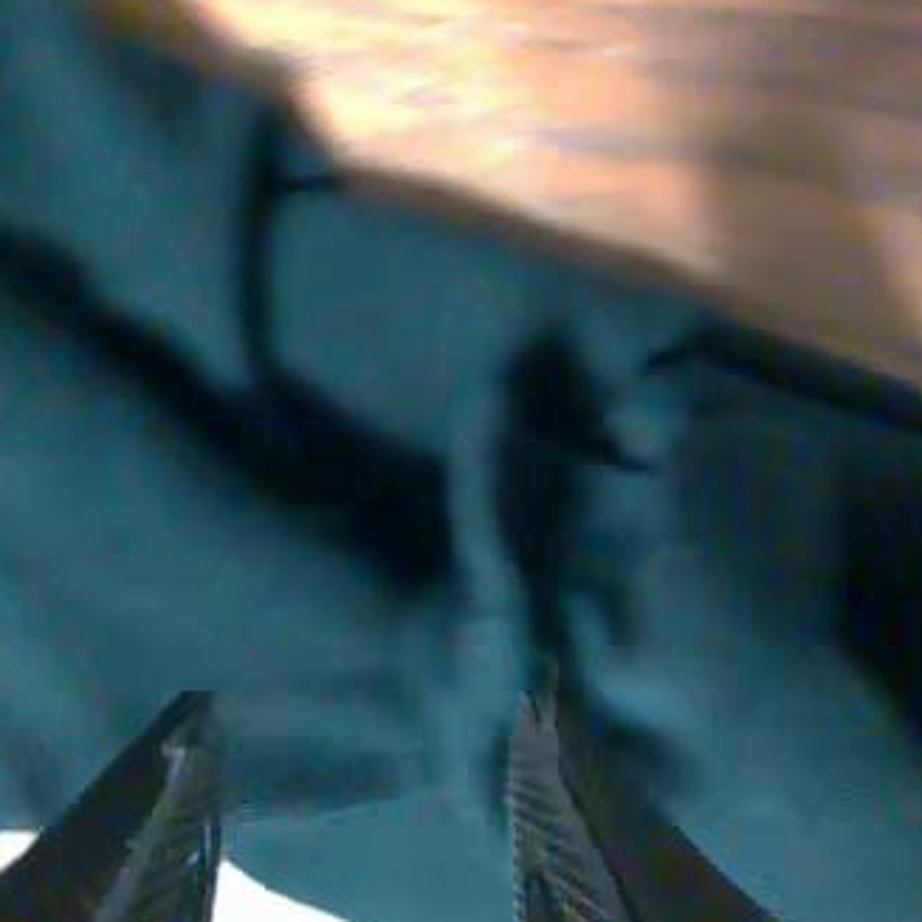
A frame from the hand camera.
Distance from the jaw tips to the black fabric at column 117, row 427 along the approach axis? approximately 7.8 centimetres
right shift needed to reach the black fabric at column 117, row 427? no
